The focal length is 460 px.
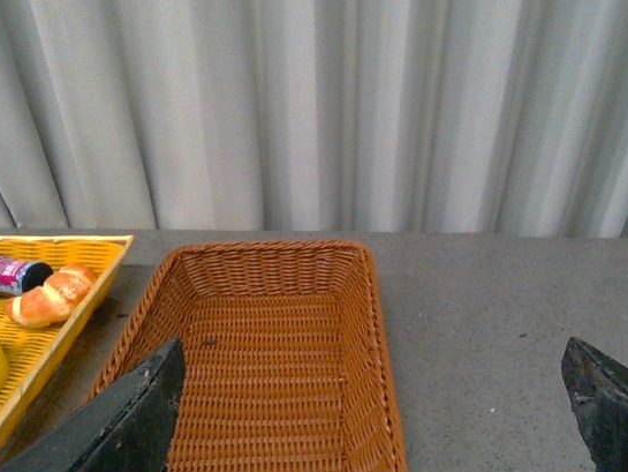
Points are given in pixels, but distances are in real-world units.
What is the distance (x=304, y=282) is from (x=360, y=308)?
0.108 m

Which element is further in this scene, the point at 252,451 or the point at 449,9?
the point at 449,9

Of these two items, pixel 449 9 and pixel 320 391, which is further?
pixel 449 9

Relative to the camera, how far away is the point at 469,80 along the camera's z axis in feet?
2.049

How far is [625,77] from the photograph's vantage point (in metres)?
0.618

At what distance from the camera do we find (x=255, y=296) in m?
0.561

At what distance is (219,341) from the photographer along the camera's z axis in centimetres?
48.9

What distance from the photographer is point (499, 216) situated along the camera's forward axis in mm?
745

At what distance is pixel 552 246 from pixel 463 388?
0.354 m

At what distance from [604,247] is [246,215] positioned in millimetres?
553

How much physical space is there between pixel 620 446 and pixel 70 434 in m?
0.092

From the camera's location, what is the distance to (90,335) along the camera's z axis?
0.525 meters

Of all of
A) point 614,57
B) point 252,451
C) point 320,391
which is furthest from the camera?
point 614,57

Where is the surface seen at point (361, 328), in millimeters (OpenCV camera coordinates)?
(47, 91, 451)

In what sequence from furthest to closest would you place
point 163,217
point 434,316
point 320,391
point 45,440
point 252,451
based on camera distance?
point 163,217 > point 434,316 > point 320,391 > point 252,451 > point 45,440

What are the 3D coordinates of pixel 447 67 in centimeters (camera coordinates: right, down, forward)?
(18.7, -23.5, 63.9)

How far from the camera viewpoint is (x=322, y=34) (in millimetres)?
601

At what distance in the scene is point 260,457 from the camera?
0.368 m

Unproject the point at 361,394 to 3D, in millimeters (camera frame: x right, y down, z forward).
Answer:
(41, 136, 390)

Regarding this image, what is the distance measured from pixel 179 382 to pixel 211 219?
65.3 centimetres

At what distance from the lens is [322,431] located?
15.30 inches

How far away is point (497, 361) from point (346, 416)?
7.18 inches

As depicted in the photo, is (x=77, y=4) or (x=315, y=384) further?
(x=77, y=4)
